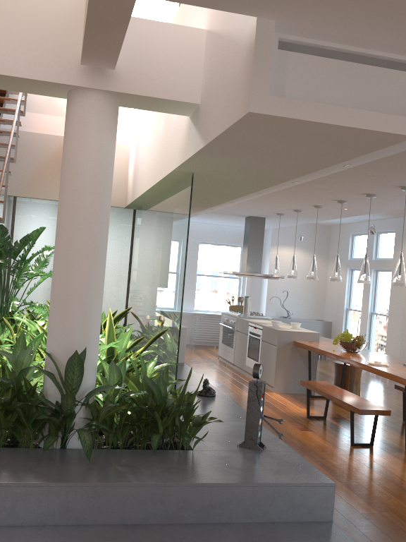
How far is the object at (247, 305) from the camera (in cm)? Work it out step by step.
Endpoints: (247, 295), (246, 317)
True size ~ 35.8 cm
Size in pixels = sqrt((247 - 246)**2 + (317 - 295)**2) = 22 px
Focal length ~ 630 px
Depth = focal length * true size / size in pixels = 630 * 35.8 / 22 = 1025.2 cm
